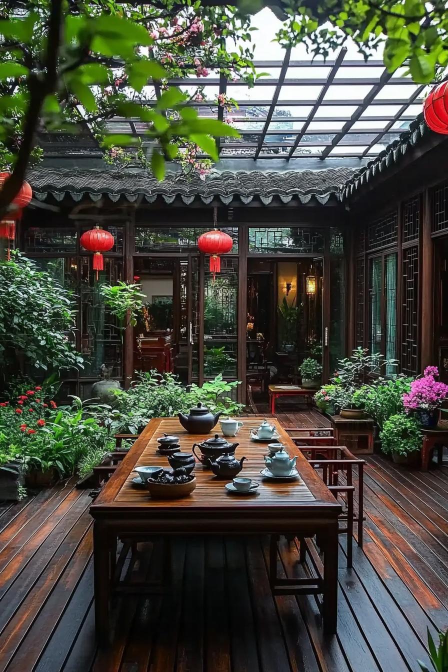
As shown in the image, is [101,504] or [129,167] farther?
[129,167]

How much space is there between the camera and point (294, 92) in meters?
7.18

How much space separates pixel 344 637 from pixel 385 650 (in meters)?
0.19

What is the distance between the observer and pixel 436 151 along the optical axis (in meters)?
5.27

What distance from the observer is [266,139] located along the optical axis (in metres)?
8.87

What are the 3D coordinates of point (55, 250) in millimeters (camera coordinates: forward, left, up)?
(8086, 2264, 1151)

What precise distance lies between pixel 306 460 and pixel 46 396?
4.65m

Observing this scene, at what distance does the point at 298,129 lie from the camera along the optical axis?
846 cm

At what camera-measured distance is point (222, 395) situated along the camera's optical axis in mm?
8016

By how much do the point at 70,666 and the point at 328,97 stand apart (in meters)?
6.75

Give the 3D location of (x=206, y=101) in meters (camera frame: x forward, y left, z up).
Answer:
(6.91, 0.20, 2.68)

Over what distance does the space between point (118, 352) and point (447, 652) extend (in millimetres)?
6670

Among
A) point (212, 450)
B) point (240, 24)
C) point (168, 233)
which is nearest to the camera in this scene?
point (212, 450)

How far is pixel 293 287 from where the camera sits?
13.1 m

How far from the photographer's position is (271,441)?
386 cm

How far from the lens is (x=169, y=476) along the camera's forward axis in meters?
2.78

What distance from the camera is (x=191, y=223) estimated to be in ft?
26.8

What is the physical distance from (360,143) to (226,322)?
3.42 m

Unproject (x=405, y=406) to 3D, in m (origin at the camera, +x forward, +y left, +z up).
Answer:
(5.77, -1.74, -0.67)

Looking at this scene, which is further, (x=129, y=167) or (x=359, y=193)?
(x=129, y=167)

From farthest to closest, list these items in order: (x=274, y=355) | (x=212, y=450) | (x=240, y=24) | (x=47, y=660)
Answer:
(x=274, y=355), (x=240, y=24), (x=212, y=450), (x=47, y=660)

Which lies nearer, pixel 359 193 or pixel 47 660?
pixel 47 660

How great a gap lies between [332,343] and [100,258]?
341 cm
